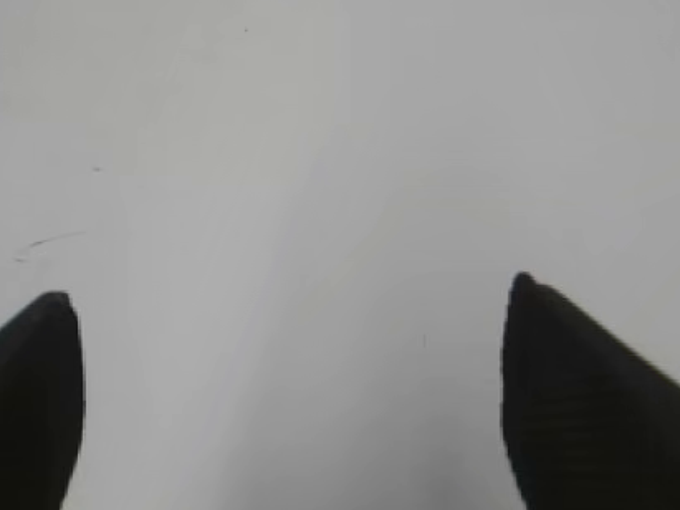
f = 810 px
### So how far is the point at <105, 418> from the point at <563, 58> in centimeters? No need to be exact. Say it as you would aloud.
thirty centimetres

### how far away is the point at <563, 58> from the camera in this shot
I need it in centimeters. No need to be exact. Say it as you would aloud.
forty-five centimetres

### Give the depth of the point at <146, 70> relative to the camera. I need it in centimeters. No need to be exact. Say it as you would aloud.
forty-two centimetres

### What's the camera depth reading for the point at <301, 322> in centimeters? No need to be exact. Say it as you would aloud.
thirty-six centimetres

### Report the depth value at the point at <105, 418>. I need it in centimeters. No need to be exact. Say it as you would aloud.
thirty-three centimetres

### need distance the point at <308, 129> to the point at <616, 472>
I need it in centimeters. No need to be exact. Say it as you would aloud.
thirty-four centimetres

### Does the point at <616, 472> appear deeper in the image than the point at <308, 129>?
no

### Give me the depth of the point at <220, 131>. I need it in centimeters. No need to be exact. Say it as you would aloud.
forty centimetres

